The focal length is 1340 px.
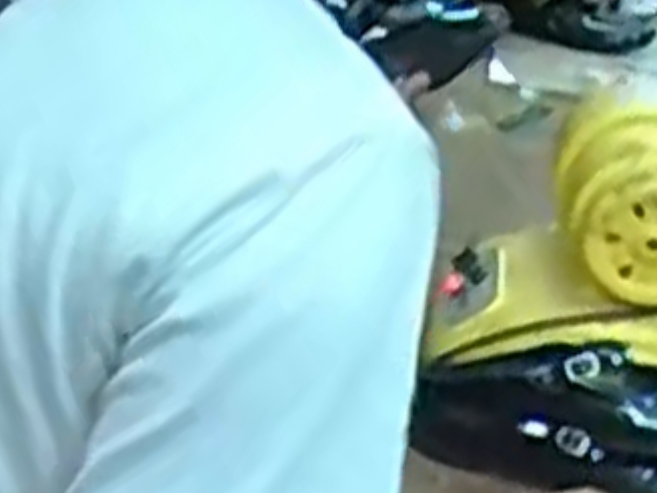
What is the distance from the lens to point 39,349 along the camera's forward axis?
18.86 inches

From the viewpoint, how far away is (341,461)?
465mm

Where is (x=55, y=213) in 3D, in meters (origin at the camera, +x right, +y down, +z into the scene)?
(-0.094, -0.011, 0.457)

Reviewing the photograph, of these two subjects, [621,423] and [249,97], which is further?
[621,423]

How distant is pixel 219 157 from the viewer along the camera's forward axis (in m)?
0.44

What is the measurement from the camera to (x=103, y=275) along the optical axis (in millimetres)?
448

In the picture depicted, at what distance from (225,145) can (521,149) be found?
1037mm

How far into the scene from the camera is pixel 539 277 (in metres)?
1.03

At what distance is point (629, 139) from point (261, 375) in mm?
596

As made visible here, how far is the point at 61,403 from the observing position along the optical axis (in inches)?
19.14

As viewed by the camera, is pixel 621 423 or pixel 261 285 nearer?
pixel 261 285

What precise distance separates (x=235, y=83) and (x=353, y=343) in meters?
0.10

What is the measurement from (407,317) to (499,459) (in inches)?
19.28

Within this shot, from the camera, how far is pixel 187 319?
44.2 centimetres

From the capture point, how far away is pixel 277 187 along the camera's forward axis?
1.433 feet

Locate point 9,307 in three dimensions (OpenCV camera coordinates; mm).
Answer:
(-115, 22, 477)

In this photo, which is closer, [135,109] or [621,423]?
[135,109]

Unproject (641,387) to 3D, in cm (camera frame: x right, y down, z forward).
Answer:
(20.5, 9.2, 91.1)

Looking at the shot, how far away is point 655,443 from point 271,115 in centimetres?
52.0

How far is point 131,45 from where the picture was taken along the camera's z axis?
1.492ft

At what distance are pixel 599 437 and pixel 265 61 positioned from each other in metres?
0.51
